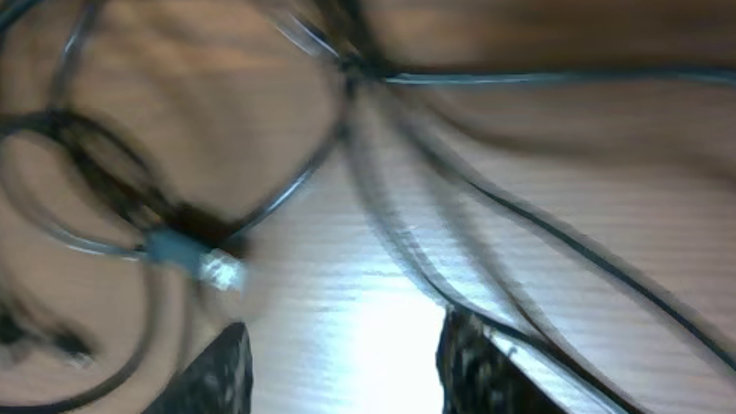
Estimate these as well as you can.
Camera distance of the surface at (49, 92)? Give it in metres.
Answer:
The camera is 0.227 m from the surface at (49, 92).
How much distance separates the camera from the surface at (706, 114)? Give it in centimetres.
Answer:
Its depth is about 14.8 cm.
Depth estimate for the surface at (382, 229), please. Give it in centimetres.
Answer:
18.6 cm or so.
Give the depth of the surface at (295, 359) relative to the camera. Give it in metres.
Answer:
Maybe 0.209 m.
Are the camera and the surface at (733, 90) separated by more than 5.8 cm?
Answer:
Yep
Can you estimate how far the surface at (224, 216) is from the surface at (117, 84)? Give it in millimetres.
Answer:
They're about 79 mm apart.
